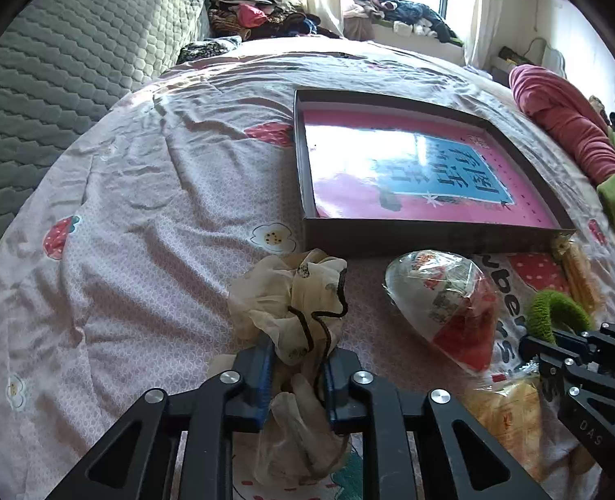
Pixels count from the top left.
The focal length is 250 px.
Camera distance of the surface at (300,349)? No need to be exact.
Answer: approx. 10 cm
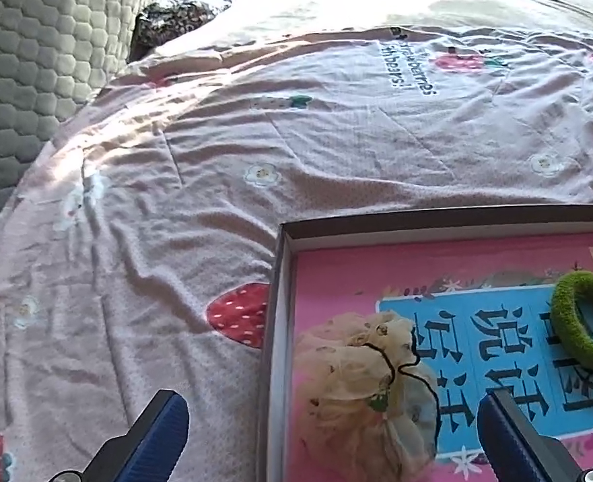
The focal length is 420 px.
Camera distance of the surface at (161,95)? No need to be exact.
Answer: approx. 59 cm
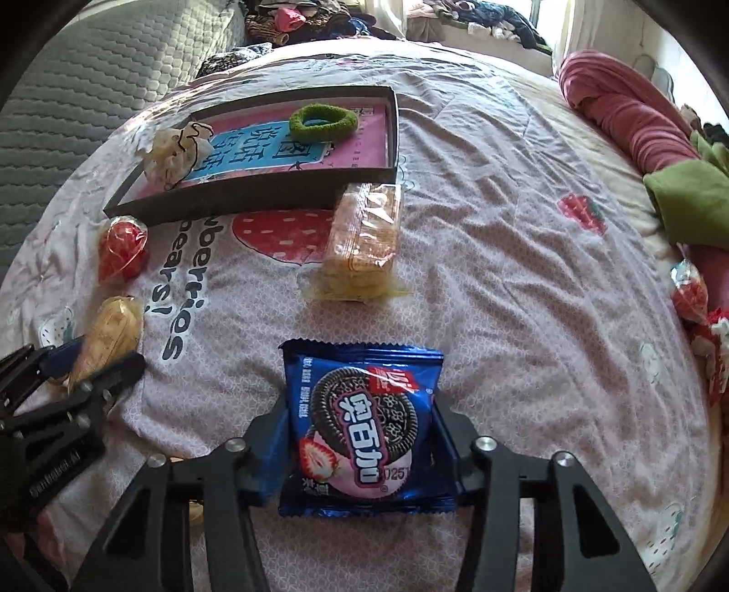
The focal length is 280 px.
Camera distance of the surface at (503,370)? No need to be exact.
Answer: approx. 13 cm
